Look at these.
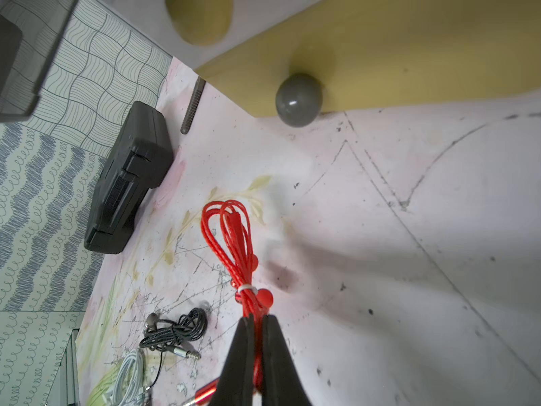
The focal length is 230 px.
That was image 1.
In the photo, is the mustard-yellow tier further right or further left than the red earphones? right
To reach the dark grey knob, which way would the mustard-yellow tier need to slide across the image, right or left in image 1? left
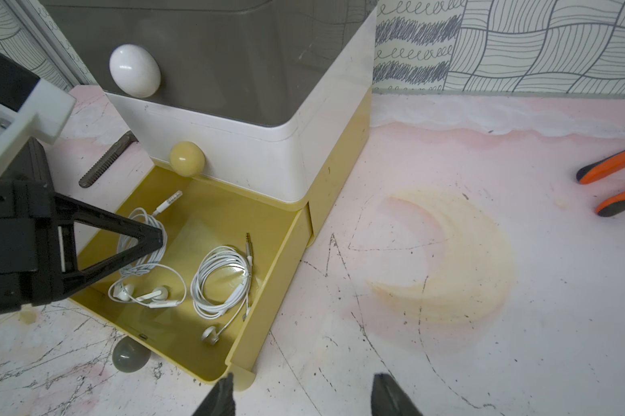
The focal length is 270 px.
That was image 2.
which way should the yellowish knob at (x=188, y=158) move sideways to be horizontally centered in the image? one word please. right
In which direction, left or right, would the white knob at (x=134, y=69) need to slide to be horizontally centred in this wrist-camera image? right
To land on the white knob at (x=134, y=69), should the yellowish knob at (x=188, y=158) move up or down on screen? up
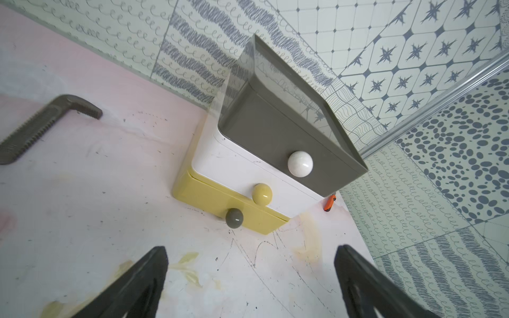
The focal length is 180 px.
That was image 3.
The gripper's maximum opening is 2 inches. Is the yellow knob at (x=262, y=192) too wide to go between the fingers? nope
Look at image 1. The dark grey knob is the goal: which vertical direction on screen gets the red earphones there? up
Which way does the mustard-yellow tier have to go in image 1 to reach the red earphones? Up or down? down
